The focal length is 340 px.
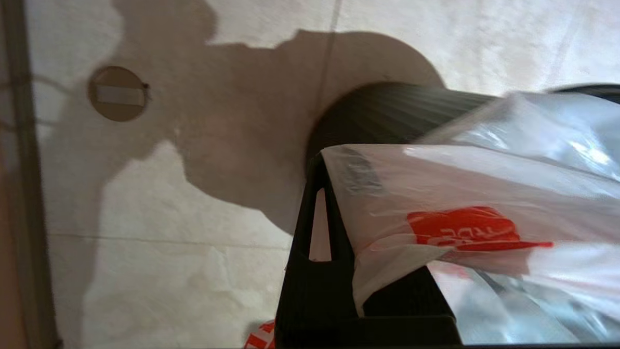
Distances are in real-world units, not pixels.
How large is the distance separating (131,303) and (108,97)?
0.284 meters

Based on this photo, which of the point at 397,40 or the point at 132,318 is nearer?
the point at 397,40

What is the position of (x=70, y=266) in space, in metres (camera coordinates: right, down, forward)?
(-0.308, 0.118, 0.429)

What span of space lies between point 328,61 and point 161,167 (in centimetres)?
23.3

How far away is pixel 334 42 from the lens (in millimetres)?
383

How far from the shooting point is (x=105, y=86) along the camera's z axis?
0.357 metres

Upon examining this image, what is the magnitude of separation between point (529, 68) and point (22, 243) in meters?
0.644

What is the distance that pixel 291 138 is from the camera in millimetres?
417

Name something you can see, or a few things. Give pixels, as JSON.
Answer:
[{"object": "bin", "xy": [390, 113]}]

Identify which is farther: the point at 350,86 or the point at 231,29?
the point at 350,86

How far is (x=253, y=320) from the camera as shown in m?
0.510

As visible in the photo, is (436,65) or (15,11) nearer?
(15,11)

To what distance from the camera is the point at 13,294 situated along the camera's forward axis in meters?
0.379

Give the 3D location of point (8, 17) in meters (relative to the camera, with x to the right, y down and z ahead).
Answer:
(-0.272, -0.141, 0.301)

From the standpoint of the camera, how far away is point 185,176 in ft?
1.347

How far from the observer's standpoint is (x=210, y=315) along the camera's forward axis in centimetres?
49.4

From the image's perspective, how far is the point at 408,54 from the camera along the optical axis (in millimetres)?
403

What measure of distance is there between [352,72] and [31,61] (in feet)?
1.101
